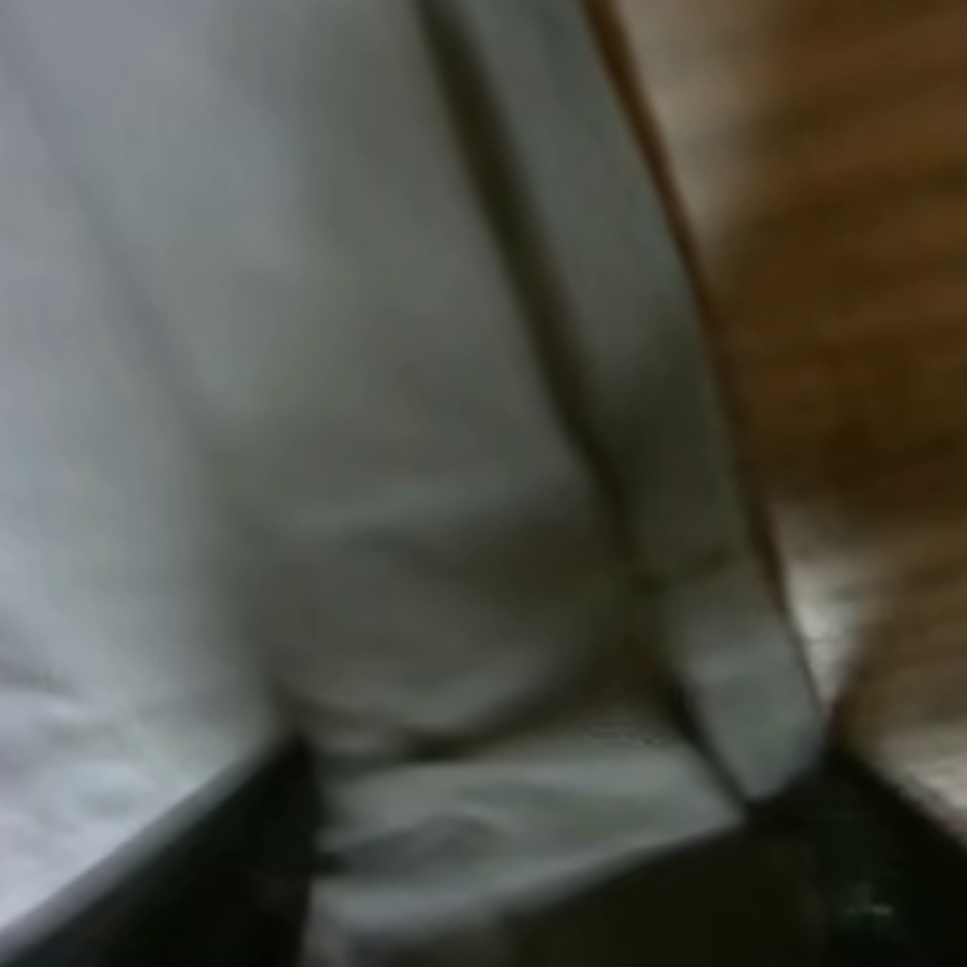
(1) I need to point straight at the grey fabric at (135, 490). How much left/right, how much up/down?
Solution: 4.4 centimetres left, 2.7 centimetres up.
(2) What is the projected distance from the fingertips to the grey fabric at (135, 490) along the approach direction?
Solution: 1.4 centimetres.
